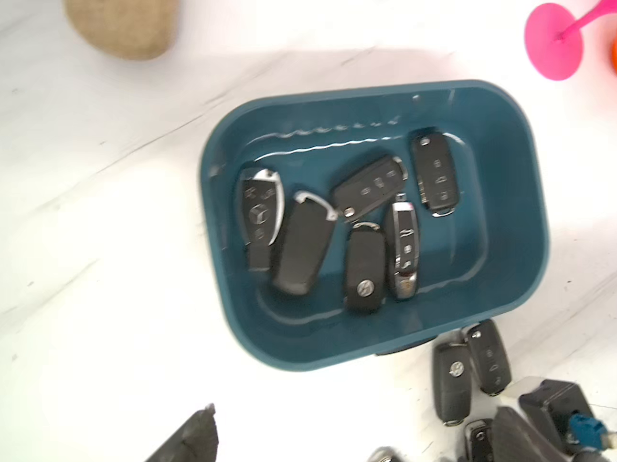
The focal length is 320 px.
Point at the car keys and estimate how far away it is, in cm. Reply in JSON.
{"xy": [363, 270], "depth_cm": 26.1}
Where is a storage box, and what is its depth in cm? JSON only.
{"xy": [515, 201], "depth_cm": 26.6}
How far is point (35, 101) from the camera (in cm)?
21.8
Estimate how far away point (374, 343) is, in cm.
21.4
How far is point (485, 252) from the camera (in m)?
0.294
